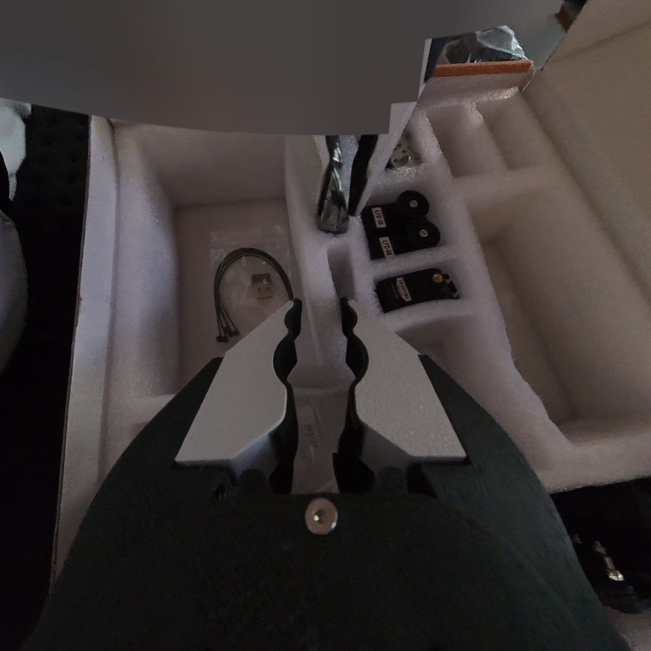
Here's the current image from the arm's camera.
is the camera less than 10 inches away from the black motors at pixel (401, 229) yes
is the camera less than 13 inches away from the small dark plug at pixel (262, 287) yes
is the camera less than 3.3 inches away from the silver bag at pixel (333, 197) no
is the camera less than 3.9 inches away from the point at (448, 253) no
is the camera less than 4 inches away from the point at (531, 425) no
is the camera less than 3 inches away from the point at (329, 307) no
